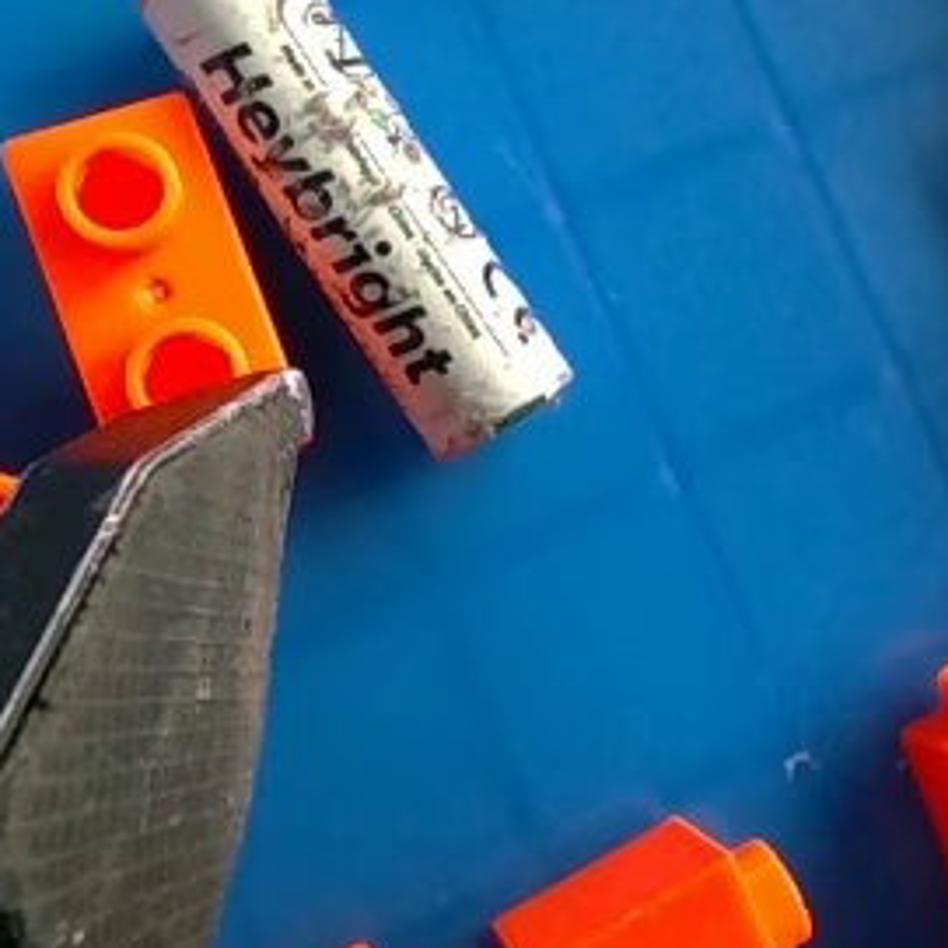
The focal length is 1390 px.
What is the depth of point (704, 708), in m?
0.122
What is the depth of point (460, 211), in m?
0.112
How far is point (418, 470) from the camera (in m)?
0.119
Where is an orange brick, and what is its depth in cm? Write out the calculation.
Pixel: (138, 250)
Edge pixels: (50, 287), (231, 222)
Span in the image = √((231 - 50)² + (287 - 222)²) = 192 px
Actual span ≈ 1.4 cm
Distance from the camera = focal length · actual span / span in the image = 1390 · 1.4 / 192 = 10.1 cm
